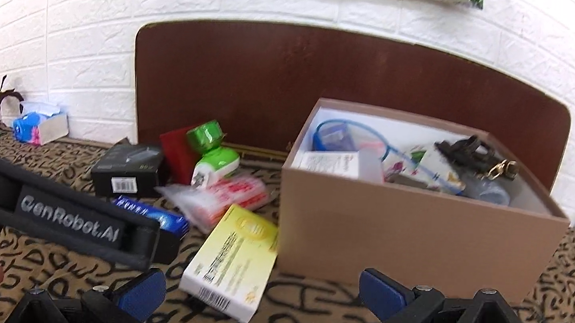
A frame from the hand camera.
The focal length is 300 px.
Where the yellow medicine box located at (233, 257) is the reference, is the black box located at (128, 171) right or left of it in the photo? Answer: left
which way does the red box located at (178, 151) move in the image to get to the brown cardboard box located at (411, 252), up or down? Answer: down
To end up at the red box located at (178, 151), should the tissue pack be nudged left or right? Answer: right
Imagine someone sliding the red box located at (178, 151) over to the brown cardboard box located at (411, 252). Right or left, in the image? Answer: right
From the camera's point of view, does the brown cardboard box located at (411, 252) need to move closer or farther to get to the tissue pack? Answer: farther
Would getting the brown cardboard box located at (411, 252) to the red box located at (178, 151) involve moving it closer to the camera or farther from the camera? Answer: farther
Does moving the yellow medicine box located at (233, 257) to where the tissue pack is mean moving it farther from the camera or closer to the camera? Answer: farther
